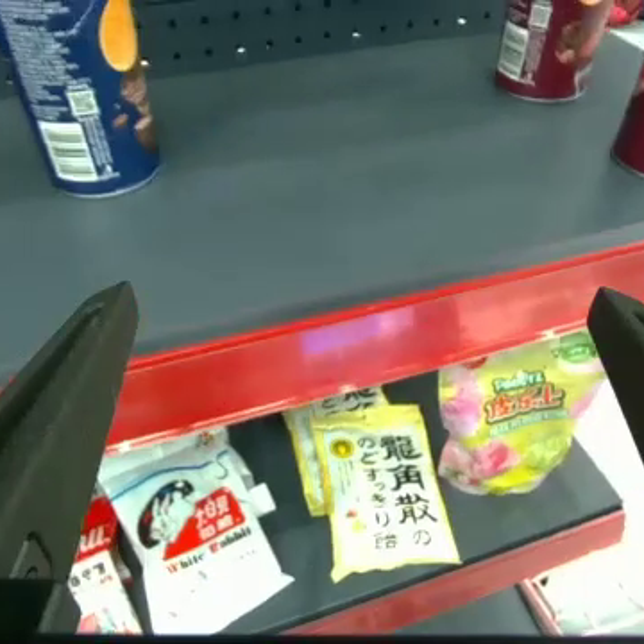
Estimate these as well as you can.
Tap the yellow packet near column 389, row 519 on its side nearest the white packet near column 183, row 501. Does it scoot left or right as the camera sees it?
Right.
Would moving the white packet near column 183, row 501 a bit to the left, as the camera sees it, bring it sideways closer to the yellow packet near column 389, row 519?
No.
